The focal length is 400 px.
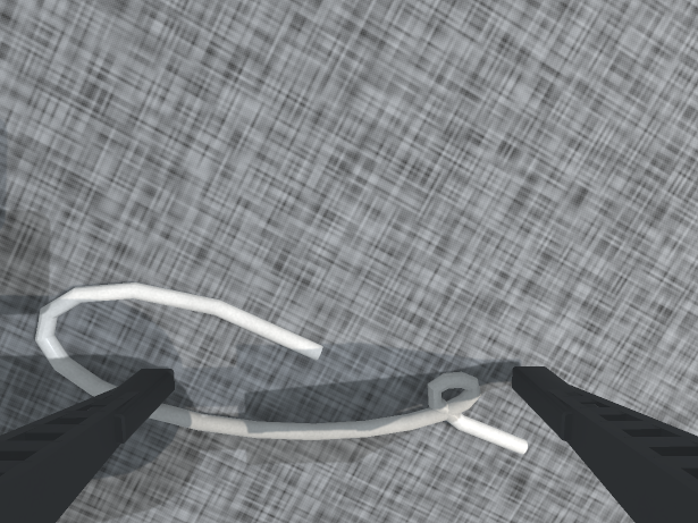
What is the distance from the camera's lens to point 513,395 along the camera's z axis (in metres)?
0.133

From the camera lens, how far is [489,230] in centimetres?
12.5

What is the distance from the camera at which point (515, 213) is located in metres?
0.125

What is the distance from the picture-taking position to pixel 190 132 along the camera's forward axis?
0.383ft

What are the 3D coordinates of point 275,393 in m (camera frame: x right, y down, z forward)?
(-0.024, 0.042, 0.129)

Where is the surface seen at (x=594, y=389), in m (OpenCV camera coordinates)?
(0.081, 0.042, 0.134)

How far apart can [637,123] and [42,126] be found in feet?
0.574

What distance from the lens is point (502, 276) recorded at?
127 mm

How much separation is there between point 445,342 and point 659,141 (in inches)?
3.52

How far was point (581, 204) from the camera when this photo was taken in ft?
0.412

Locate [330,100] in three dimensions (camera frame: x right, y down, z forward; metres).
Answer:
(-0.005, -0.047, 0.118)

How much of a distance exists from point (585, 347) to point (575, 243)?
0.035 metres

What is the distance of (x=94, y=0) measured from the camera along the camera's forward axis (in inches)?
4.36

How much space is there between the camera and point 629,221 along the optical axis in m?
0.127

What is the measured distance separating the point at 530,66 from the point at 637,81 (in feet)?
0.108

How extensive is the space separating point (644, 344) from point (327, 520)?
120 millimetres

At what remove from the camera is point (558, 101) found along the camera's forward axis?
0.121m

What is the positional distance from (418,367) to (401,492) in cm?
4.5
